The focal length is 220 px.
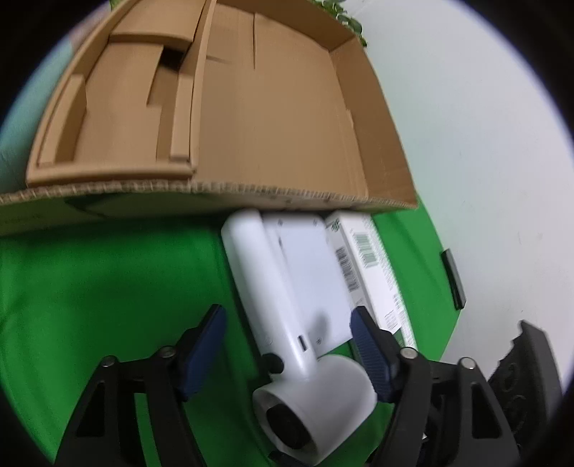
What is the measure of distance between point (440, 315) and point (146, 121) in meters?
0.50

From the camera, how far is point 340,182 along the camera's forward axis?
10.05 inches

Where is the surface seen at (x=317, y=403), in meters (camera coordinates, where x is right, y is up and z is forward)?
(0.015, -0.081, 0.093)

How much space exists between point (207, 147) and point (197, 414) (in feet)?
0.60

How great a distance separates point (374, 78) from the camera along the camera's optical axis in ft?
0.83

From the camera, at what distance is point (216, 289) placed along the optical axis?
136 mm

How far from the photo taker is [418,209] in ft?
1.62

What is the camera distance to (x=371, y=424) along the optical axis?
0.15 metres

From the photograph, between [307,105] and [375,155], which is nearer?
[307,105]

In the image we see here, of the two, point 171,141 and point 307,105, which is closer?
point 171,141

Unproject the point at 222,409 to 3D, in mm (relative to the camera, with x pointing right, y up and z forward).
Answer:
(-40, -99, 105)

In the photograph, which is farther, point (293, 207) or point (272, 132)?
point (272, 132)

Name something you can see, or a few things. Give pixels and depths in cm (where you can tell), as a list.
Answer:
- cardboard box (287,125): 20.8 cm
- white hair dryer (272,294): 11.7 cm
- green tabletop (89,287)

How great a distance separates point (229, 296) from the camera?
0.457ft

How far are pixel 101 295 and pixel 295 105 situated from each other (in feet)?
0.86

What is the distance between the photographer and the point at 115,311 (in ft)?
0.30

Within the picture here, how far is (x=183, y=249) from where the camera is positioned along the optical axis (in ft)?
0.43

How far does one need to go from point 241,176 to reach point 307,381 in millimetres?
152
